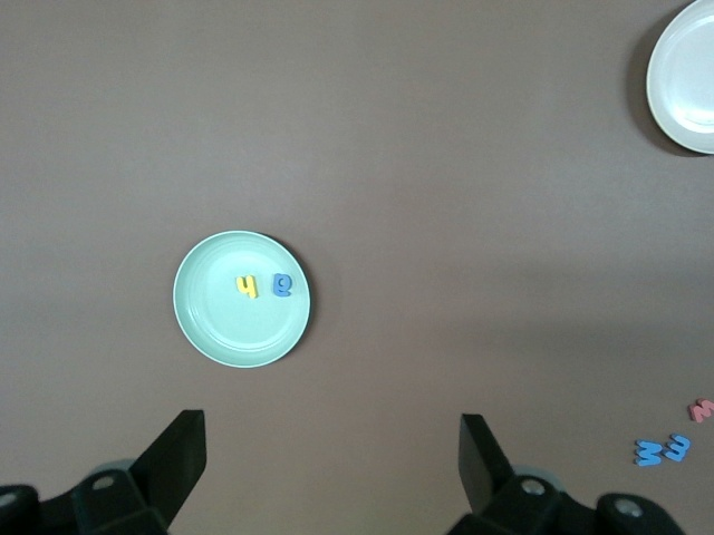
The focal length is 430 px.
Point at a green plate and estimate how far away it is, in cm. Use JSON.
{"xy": [211, 323], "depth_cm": 64.4}
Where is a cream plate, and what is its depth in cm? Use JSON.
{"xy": [683, 71], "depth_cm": 56.1}
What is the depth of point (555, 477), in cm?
65.1
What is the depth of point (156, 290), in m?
0.65
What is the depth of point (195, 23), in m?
0.60
